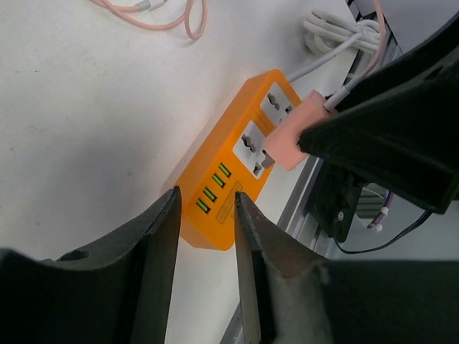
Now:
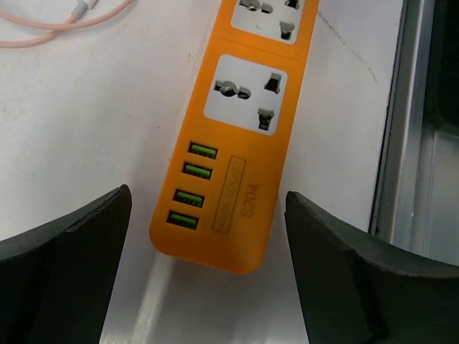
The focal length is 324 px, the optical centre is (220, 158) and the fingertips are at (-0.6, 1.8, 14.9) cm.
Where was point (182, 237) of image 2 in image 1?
[200, 216]
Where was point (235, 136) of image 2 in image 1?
[241, 170]
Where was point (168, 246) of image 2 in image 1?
[192, 218]
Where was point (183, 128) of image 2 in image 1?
[220, 153]
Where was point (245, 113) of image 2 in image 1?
[250, 160]
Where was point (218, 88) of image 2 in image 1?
[243, 138]
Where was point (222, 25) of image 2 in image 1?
[256, 102]
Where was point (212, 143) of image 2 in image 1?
[230, 168]
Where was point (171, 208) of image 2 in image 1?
[200, 196]
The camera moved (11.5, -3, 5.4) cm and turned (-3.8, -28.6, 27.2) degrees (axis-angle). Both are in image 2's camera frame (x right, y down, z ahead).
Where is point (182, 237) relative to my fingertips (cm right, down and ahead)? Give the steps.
Match in image 1: (200, 216)
Lens distortion: small
Corrected for the turn = (200, 216) rotated by (3.8, 28.6, -27.2) degrees = (393, 162)
Parallax in x = 393 - 182 = 211 px
Pixels from centre = 393 - 220 = 173 px
Depth = (focal length × move right - pixels from centre × move ahead) / parallax = (324 × 11.5 - 173 × 5.4) / 211 = (3726 - 934.2) / 211 = 2791.8 / 211 = 13.2 cm
Right of the camera = (x - centre x) × depth / focal length = (182 - 220) × 13.2 / 324 = -1.5 cm
Down from the camera = (y - centre y) × depth / focal length = (237 - 158) × 13.2 / 324 = 3.2 cm
From the fingertips = (right, down, depth) - fingertips = (-1.5, 3.2, 13.2) - (-0.6, 1.8, 14.9) = (-0.9, 1.4, -1.7) cm
Between the fingers? yes
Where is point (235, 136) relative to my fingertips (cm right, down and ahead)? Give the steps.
Match in image 1: (241, 170)
Lens distortion: small
Corrected for the turn = (241, 170) rotated by (3.8, 28.6, -27.2) degrees = (416, 93)
Parallax in x = 416 - 235 = 181 px
Pixels from centre = 416 - 220 = 196 px
Depth = (focal length × move right - pixels from centre × move ahead) / parallax = (324 × 11.5 - 196 × 5.4) / 181 = (3726 - 1058.4) / 181 = 2667.6 / 181 = 14.7 cm
Right of the camera = (x - centre x) × depth / focal length = (235 - 220) × 14.7 / 324 = 0.7 cm
Down from the camera = (y - centre y) × depth / focal length = (136 - 158) × 14.7 / 324 = -1.0 cm
From the fingertips = (right, down, depth) - fingertips = (0.7, -1.0, 14.7) - (-0.6, 1.8, 14.9) = (1.3, -2.8, -0.2) cm
Between the fingers? no
